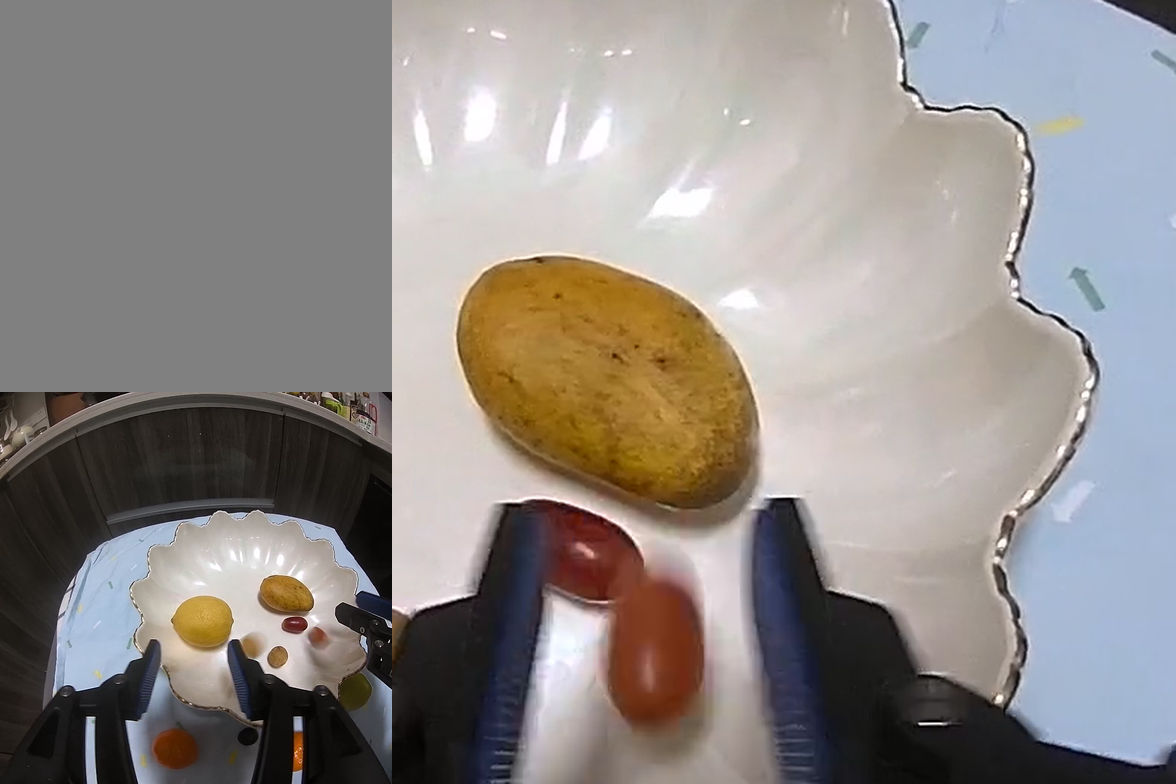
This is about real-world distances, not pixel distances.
**Length of the straight line joining point (1059, 509) and point (1079, 477)?**
Taking depth into account, point (1059, 509) and point (1079, 477) are 0.011 metres apart.

**Does point (628, 124) appear closer to the camera than point (903, 432) in this picture?**
No

**What's the distance to point (928, 509) from the camera position?**
Point (928, 509) lies at roughly 0.190 metres from the camera.

**Let me check the distance from point (809, 727) to point (928, 509).**
The 3D distance between point (809, 727) and point (928, 509) comes to 0.113 metres.

